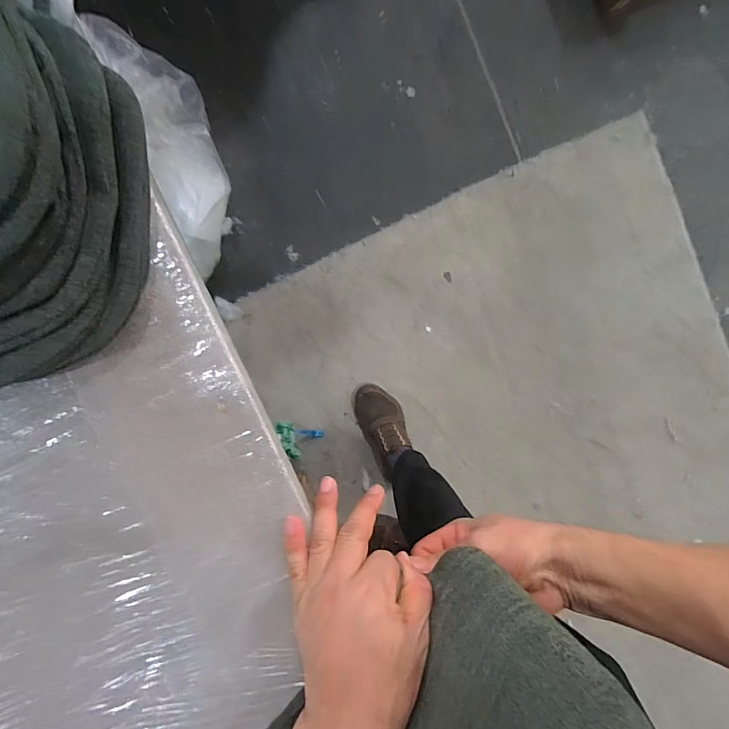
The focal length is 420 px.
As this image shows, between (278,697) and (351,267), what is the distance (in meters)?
0.88

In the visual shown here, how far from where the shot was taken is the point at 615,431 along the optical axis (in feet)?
3.77

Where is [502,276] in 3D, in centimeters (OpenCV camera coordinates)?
(34.8, -22.1, 107.5)

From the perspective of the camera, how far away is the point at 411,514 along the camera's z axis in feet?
2.80

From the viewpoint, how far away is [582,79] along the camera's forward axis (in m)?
1.03

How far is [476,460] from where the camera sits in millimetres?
1113

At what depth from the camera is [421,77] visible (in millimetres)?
1002

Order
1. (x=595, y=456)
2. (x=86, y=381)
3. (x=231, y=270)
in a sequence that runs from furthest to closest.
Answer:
(x=595, y=456), (x=231, y=270), (x=86, y=381)

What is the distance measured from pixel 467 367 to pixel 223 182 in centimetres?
71.6

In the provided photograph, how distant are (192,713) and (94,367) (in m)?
0.28

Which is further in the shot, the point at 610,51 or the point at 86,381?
the point at 610,51

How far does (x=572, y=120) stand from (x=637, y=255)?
373mm

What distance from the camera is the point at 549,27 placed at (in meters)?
0.99

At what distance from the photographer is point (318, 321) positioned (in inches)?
42.00

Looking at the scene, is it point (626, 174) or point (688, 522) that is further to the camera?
point (688, 522)

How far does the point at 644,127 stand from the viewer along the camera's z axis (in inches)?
41.46

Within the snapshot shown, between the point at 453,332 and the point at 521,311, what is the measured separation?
0.18 meters

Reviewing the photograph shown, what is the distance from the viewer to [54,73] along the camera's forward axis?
252 millimetres

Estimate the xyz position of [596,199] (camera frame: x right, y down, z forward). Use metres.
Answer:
(0.579, -0.412, 1.063)

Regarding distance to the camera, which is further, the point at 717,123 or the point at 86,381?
the point at 717,123

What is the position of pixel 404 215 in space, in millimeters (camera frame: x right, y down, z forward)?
(97, -366, 1045)

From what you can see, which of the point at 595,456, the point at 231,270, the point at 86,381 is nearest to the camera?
the point at 86,381

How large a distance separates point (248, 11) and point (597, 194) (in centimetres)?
91.8
